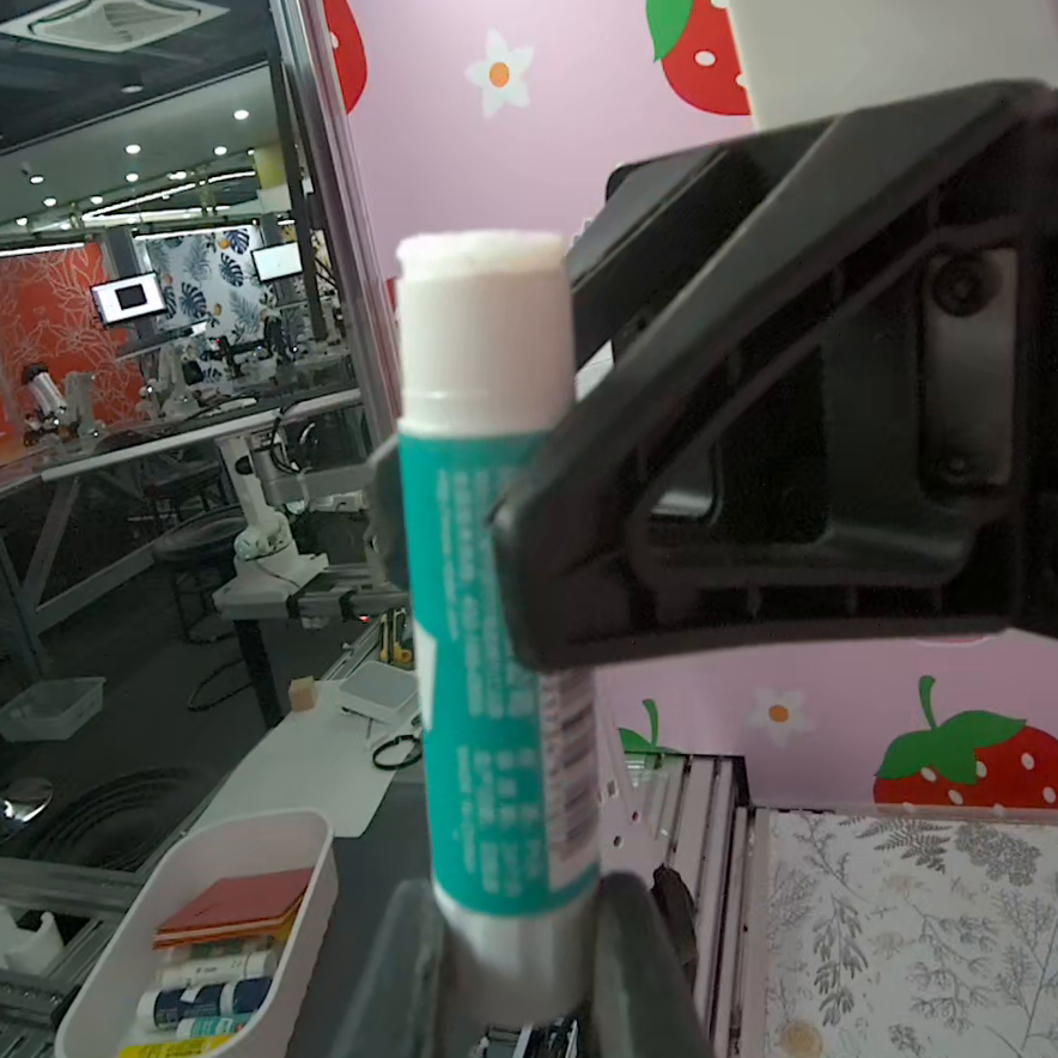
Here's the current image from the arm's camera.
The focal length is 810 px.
Would the small white cap make it through a 4 centimeters-wide passage? yes
